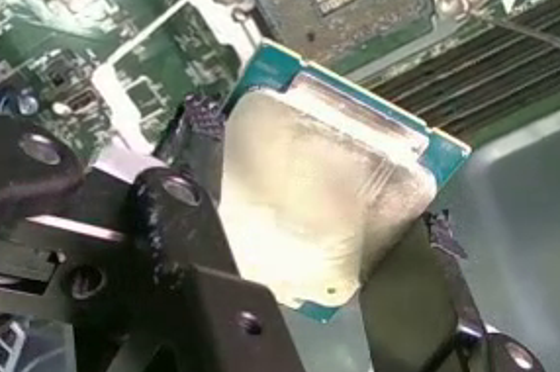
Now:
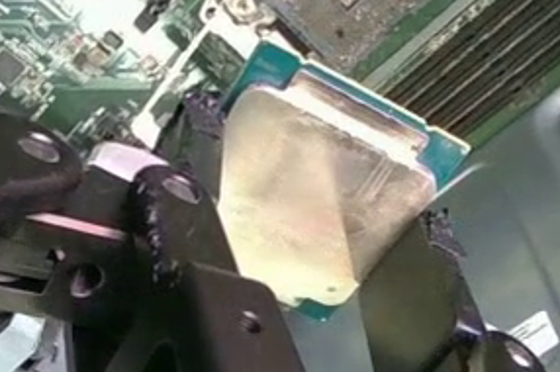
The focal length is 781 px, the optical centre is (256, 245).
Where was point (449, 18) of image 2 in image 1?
[414, 50]
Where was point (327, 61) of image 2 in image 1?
hidden
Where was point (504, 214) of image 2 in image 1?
hidden
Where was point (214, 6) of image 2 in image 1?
out of view
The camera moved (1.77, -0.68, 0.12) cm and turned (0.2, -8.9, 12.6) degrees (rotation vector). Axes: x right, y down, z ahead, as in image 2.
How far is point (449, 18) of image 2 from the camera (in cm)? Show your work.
Same point in image 1: (414, 50)
Lens distortion: small
With the camera's turn undone = (414, 50) rotated by (-0.2, 8.9, -12.6) degrees = (495, 0)
Parallax in x = 495 - 449 = 46 px
Pixels from centre = 495 - 256 = 239 px
Depth = (focal length × move right - pixels from centre × move ahead) / parallax = (781 × 1.77 - 239 × 0.12) / 46 = (1382.37 - 28.68) / 46 = 1353.69 / 46 = 29.4 cm
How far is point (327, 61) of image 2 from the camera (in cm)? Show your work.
Same point in image 1: hidden, so can't triangulate
Depth by eye ≈ 30.3 cm
